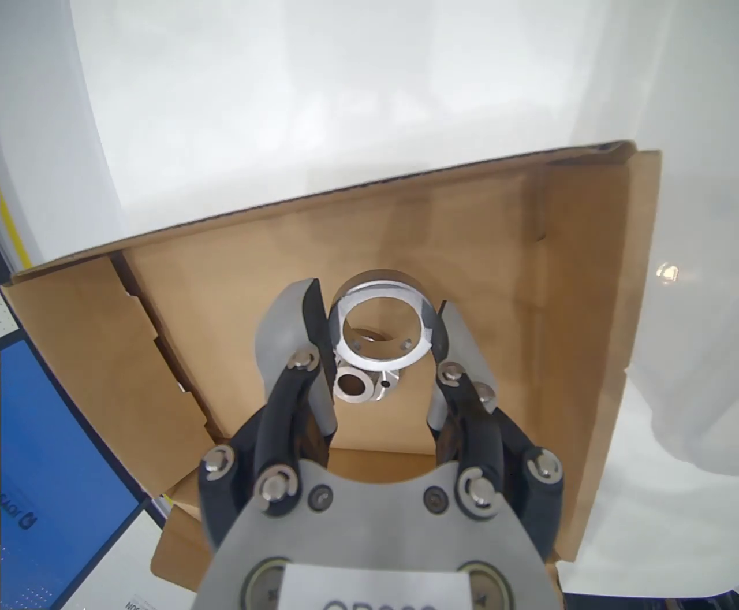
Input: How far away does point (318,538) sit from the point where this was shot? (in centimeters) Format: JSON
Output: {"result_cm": 5.4}
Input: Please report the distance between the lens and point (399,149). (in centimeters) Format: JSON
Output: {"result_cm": 13.2}
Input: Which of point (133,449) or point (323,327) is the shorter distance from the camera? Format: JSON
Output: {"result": "point (323,327)"}
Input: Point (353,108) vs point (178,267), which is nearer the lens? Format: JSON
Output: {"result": "point (353,108)"}
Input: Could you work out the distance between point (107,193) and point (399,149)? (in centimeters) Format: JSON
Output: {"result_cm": 19.6}
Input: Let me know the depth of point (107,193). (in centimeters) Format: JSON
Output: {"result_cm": 17.6}
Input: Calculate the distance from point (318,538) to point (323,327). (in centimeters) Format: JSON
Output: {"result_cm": 7.3}
